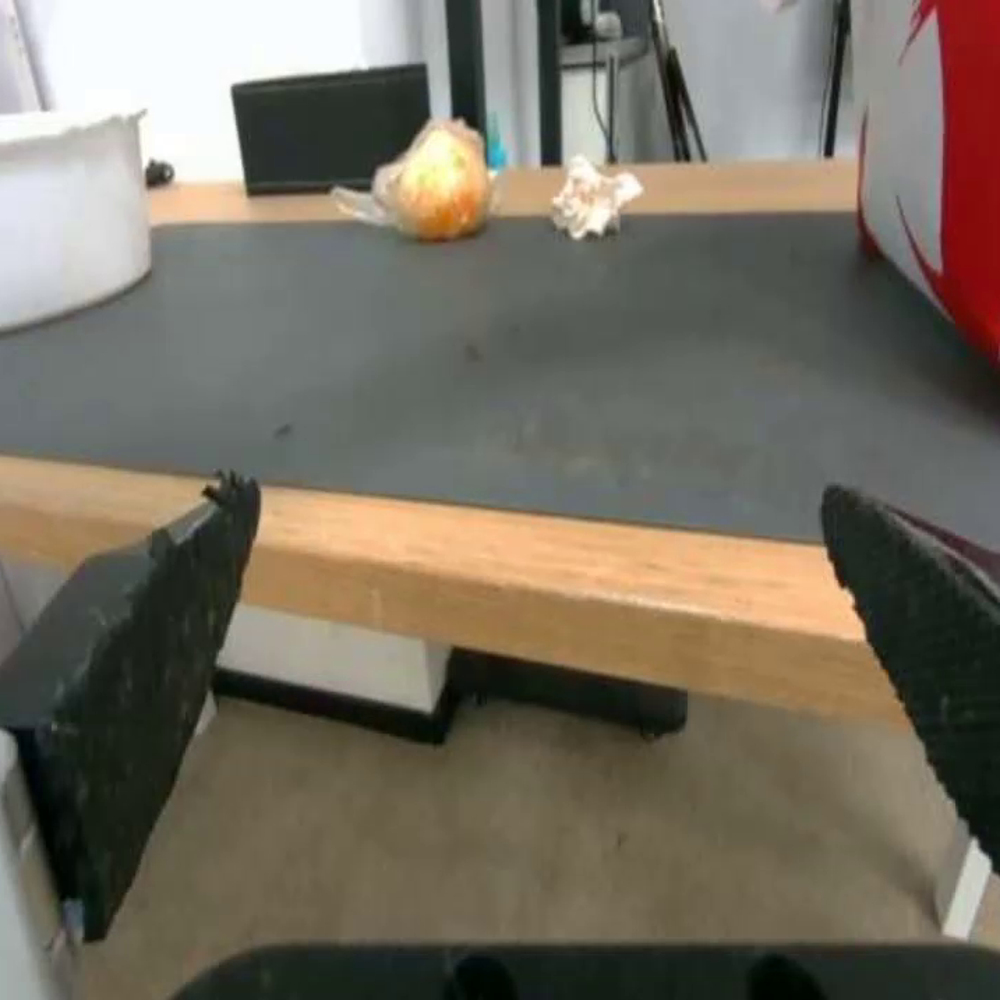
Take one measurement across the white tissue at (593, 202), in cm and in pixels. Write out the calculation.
Real span ≈ 4.9 cm
Opposite edges: (562, 189), (619, 213)
Span in the image = √((619 - 562)² + (213 - 189)²) = 62 px
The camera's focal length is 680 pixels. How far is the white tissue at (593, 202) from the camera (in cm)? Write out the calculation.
Depth = focal length · real span / span in the image = 680 · 4.9 / 62 = 53.7 cm
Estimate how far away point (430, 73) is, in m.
1.038
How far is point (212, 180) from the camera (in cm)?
98.5
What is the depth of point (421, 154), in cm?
54.5
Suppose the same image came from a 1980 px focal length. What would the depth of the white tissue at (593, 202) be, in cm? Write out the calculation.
Depth = focal length · real span / span in the image = 1980 · 4.9 / 62 = 156.5 cm
